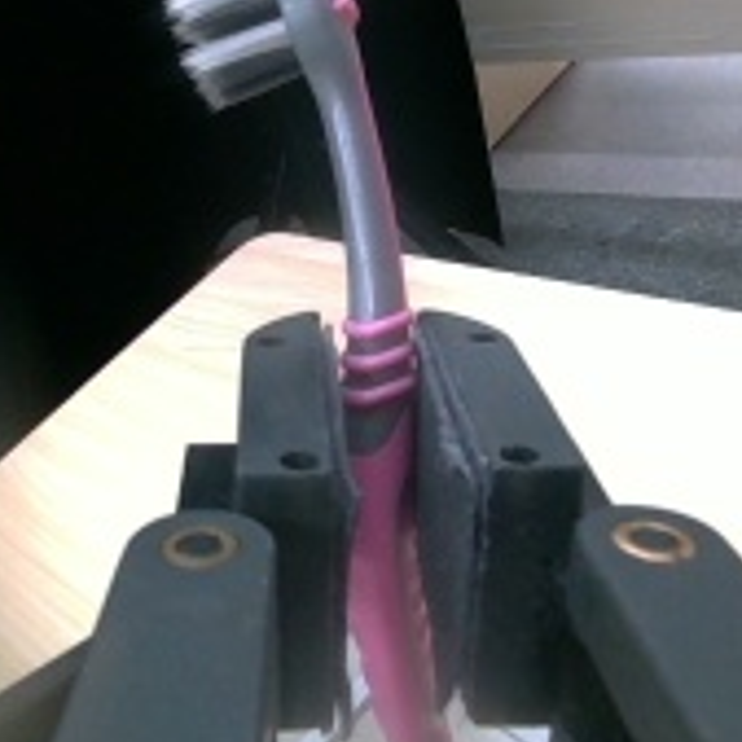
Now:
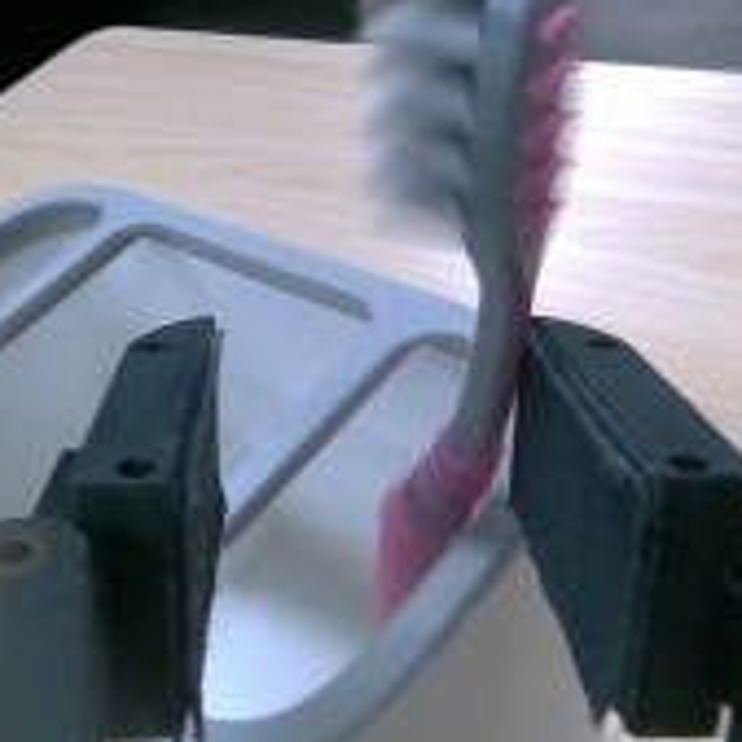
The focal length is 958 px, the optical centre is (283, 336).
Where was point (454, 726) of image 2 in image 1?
out of view
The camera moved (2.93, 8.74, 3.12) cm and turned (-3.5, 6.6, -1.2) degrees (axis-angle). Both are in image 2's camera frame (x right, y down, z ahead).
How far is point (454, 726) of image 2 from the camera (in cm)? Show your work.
In image 1: out of view, so can't triangulate
Depth ~ 12.1 cm
